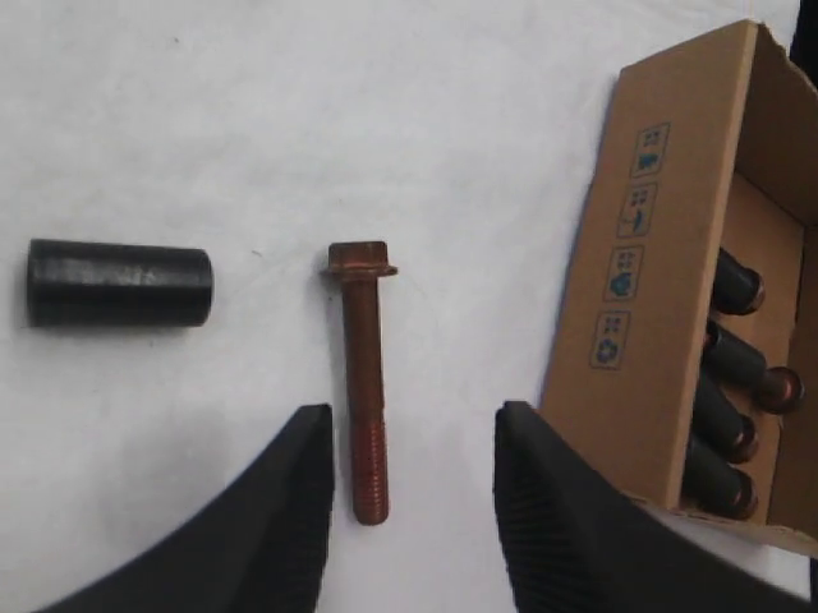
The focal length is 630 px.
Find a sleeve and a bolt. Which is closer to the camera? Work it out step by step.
Sleeve: pixel (118, 284), depth ≈ 13.0 cm
Bolt: pixel (363, 382), depth ≈ 16.2 cm
Comparison: 13.0 < 16.2
Closer to the camera: sleeve
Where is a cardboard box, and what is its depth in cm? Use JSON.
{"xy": [652, 294], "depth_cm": 18.6}
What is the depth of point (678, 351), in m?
0.175
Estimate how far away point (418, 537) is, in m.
0.177
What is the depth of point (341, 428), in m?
0.168
